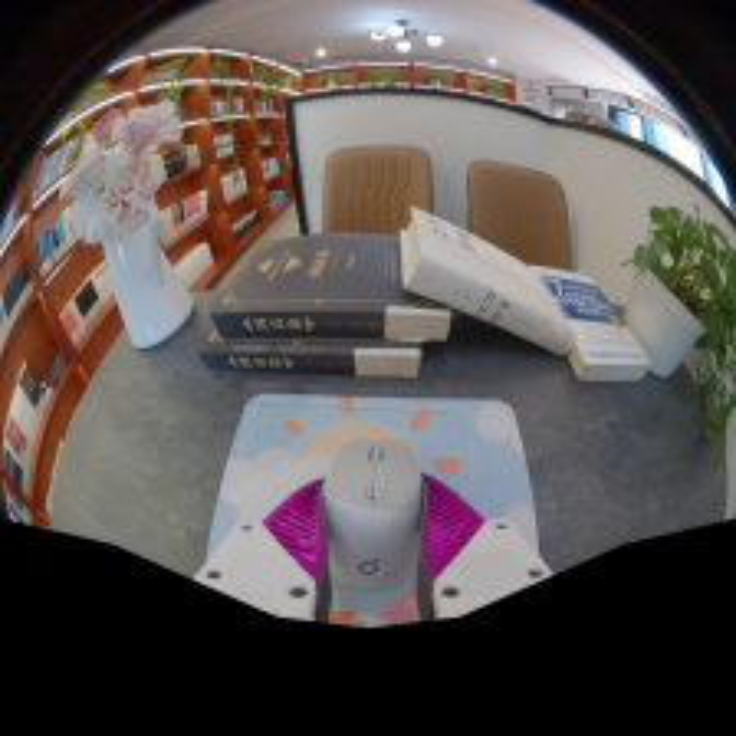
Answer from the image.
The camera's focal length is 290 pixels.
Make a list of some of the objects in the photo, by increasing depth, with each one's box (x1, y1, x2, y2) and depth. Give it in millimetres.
- white book: [401, 207, 575, 355]; 228 mm
- light blue mouse pad: [207, 394, 539, 621]; 235 mm
- white book: [532, 266, 651, 381]; 253 mm
- thick dark gray book: [200, 329, 421, 378]; 272 mm
- thick dark gray book: [210, 233, 450, 342]; 274 mm
- white vase: [102, 210, 194, 348]; 304 mm
- brown chair: [467, 161, 572, 269]; 718 mm
- brown chair: [322, 145, 434, 233]; 945 mm

